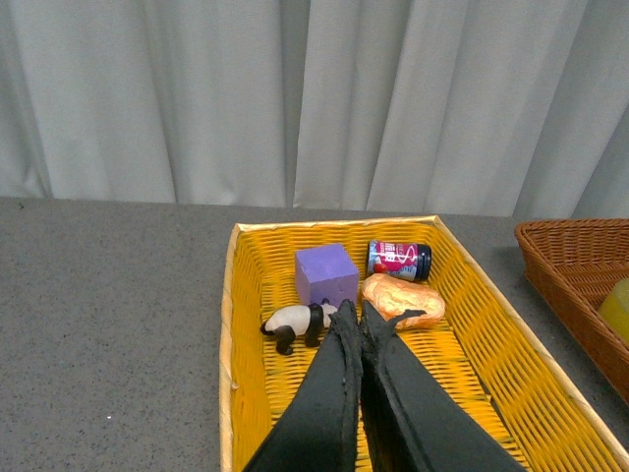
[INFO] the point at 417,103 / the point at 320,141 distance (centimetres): 14.7
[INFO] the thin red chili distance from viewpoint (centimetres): can't see any thin red chili
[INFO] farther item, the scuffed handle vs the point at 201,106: scuffed handle not found
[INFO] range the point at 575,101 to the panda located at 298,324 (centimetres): 55.9
